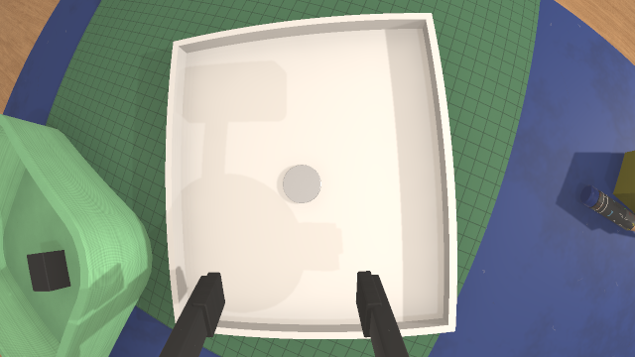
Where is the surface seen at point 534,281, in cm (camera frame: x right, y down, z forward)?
(15.0, 7.1, 18.8)

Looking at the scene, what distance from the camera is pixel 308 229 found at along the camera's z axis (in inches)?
7.99

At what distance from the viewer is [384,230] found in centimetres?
19.7

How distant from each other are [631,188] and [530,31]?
0.140m

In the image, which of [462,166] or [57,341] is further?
[57,341]

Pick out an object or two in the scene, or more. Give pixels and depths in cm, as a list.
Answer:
- tray (360, 152): 20.3 cm
- marker (608, 207): 17.0 cm
- coin (302, 183): 20.3 cm
- block (49, 271): 20.2 cm
- bin (40, 229): 23.2 cm

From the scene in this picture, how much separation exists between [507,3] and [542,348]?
26.2 centimetres

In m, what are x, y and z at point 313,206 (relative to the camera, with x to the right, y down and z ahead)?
(-0.003, 0.017, 0.204)

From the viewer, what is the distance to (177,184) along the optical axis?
0.688ft

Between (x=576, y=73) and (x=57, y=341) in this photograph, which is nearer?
(x=576, y=73)

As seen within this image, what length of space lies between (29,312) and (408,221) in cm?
35.8

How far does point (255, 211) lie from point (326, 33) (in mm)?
129

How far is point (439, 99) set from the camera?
18.6cm

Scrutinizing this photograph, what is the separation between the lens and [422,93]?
201 millimetres

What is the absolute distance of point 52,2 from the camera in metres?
1.208

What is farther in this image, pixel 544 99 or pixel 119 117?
pixel 119 117

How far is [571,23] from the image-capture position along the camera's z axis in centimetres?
19.5

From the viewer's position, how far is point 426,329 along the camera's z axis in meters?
0.177
